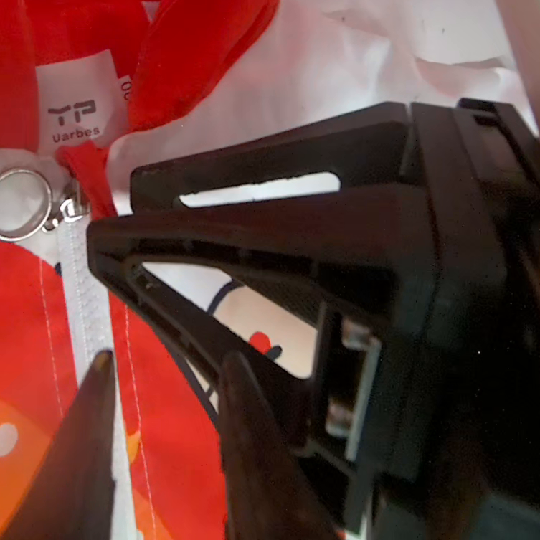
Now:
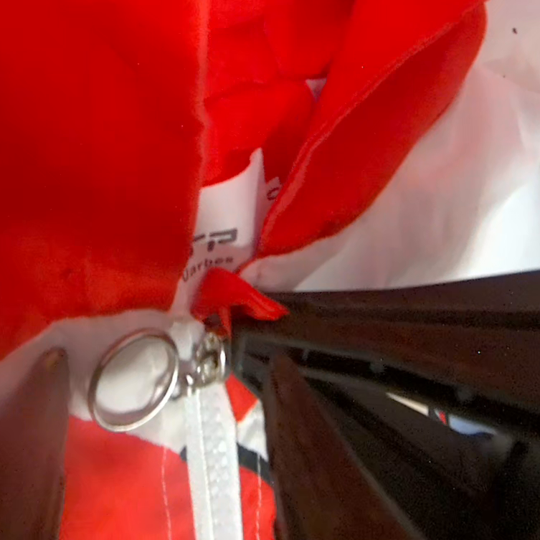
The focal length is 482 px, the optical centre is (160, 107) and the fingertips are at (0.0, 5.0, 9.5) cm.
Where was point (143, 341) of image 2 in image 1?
[22, 174]
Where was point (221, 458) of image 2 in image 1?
[90, 278]
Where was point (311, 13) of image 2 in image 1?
out of view
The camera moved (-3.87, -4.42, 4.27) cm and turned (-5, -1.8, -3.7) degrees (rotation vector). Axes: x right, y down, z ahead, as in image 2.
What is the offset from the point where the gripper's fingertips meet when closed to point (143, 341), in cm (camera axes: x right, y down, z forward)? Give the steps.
In image 1: (22, 174)
Lens distortion: small
Corrected for the turn = (22, 174) rotated by (5, 1.8, 3.7) degrees = (37, 123)
Disparity in y = 123 − 341 = -218 px
Pixels from centre = 123 − 107 = 16 px
Depth = (focal length × move down − pixels from centre × move ahead) ÷ disparity = (482 × (-4.42) − 16 × 4.27) ÷ (-218) = (-2130.44 − 68.32) ÷ (-218) = -2198.76 ÷ (-218) = 10.1 cm
Right of the camera ≈ -0.4 cm
Down from the camera ≈ 4.6 cm
Offset = (right, down, depth) − fingertips = (-0.4, 4.6, 10.1) − (0.0, 5.0, 9.5) = (-0.4, -0.4, 0.6) cm
Between the fingers? maybe
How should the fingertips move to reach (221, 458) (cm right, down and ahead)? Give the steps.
In image 1: (90, 278)
Lens distortion: small
Corrected for the turn = (90, 278) rotated by (5, 1.8, 3.7) degrees = (98, 227)
Disparity in y = 227 − 458 = -231 px
Pixels from centre = 227 − 107 = 120 px
Depth = (focal length × move down − pixels from centre × move ahead) ÷ disparity = (482 × (-4.42) − 120 × 4.27) ÷ (-231) = (-2130.44 − 512.4) ÷ (-231) = -2642.84 ÷ (-231) = 11.4 cm
Right of the camera ≈ 1.4 cm
Down from the camera ≈ 7.8 cm
Offset = (right, down, depth) − fingertips = (1.4, 7.8, 11.4) − (0.0, 5.0, 9.5) = (1.4, 2.8, 1.9) cm
Between the fingers? no
